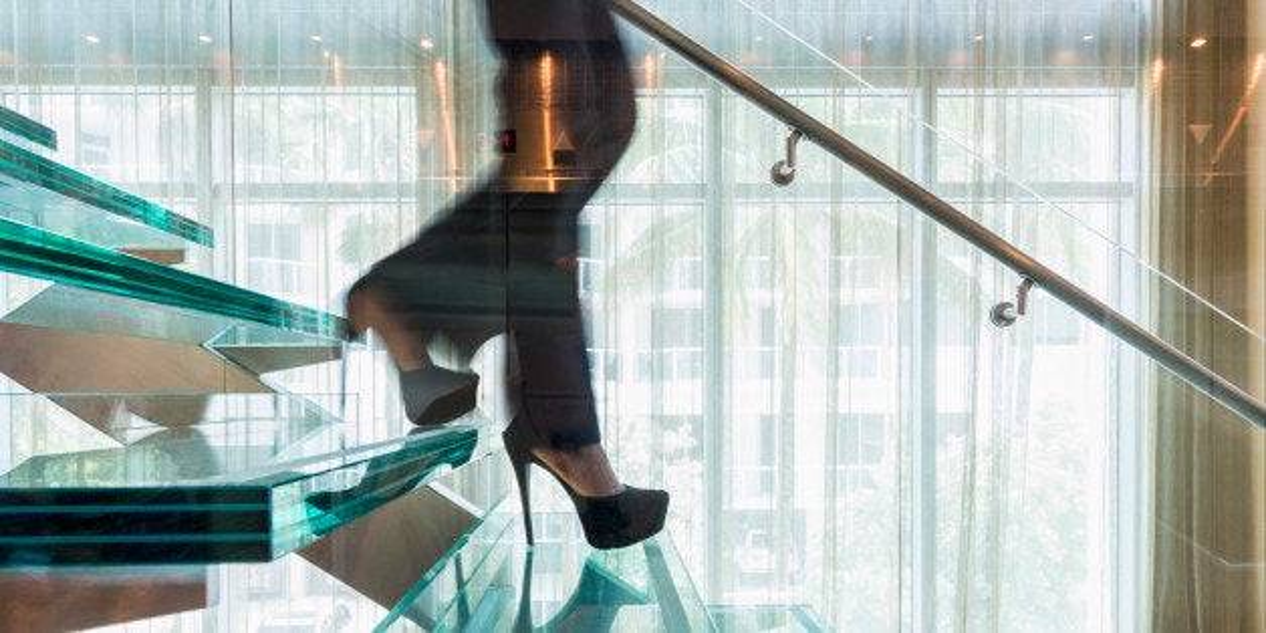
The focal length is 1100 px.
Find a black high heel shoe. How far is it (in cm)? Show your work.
Pixel: (591, 511)
Edges: (507, 454), (658, 533)
Span in the image = sqrt((658 - 507)^2 + (533 - 454)^2) = 170 px
Actual span: about 22.0 cm
Depth = focal length * actual span / span in the image = 1100 * 22.0 / 170 = 142.4 cm
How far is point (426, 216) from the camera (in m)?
1.672
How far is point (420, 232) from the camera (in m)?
1.658
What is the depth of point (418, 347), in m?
1.554
